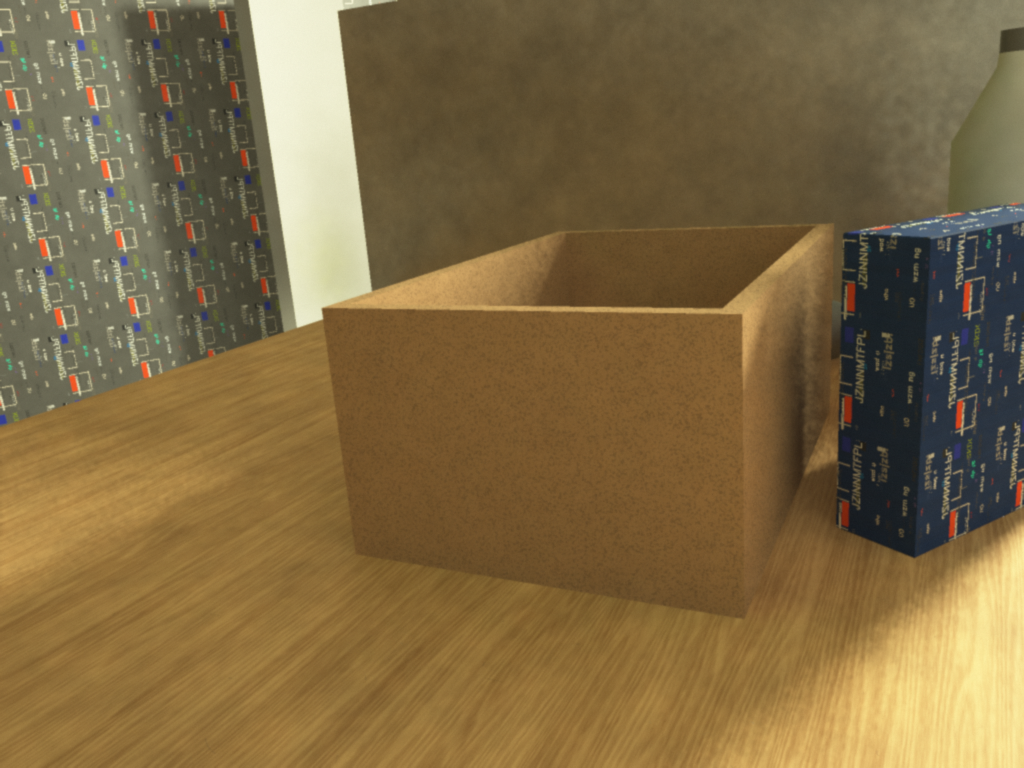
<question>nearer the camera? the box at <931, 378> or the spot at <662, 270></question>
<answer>the box at <931, 378></answer>
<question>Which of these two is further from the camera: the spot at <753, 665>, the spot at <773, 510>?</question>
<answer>the spot at <773, 510></answer>
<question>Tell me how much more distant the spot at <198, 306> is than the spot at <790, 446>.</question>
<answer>~276.7 cm</answer>
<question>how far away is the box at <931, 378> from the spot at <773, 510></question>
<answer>~12.2 cm</answer>
